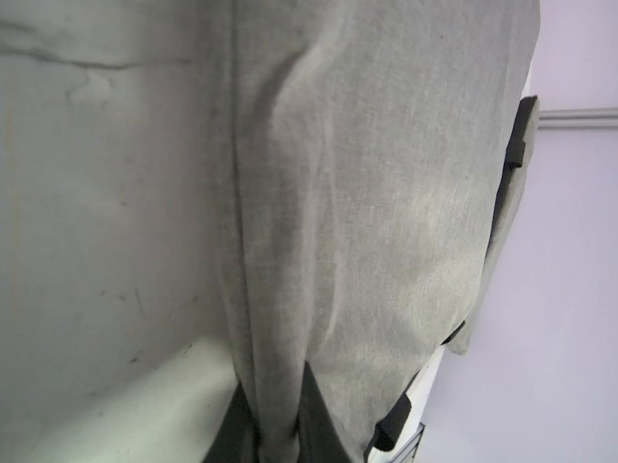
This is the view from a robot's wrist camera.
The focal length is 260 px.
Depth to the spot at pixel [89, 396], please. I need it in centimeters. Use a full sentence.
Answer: The spot at pixel [89, 396] sits 7.6 cm from the camera.
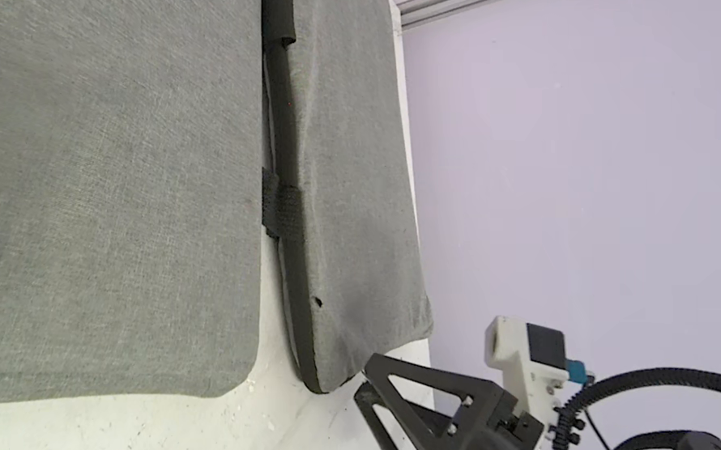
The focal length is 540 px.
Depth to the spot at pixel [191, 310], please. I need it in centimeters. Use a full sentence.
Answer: The spot at pixel [191, 310] sits 28.0 cm from the camera.
